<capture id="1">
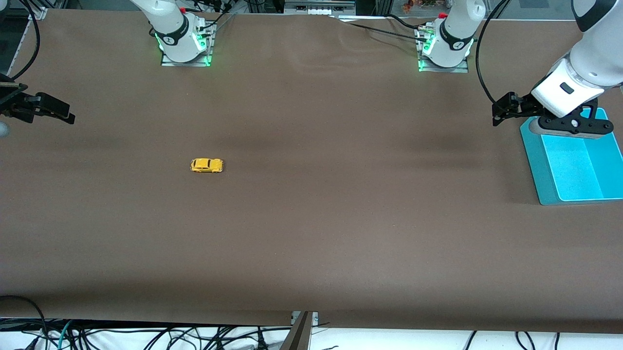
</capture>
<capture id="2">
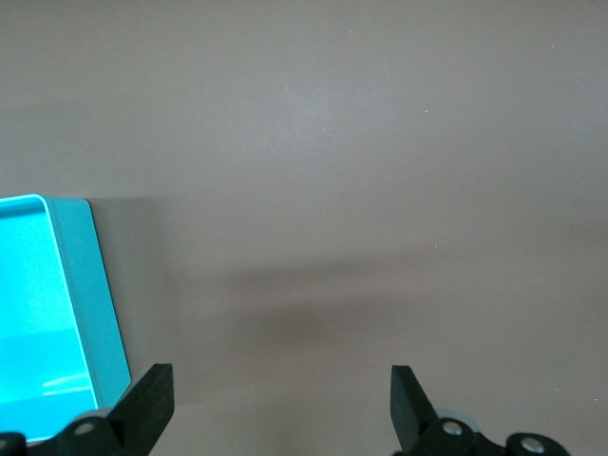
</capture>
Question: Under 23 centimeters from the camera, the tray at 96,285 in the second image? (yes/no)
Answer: No.

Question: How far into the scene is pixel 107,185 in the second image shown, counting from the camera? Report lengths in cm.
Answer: 54.2 centimeters.

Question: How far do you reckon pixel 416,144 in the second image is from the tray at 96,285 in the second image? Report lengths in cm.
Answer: 50.3 centimeters.

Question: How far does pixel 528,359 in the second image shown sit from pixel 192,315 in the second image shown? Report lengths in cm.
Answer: 53.2 centimeters.

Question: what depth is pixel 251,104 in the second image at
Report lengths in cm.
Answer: 52.2 centimeters.

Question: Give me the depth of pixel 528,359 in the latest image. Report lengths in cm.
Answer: 57.4 centimeters.

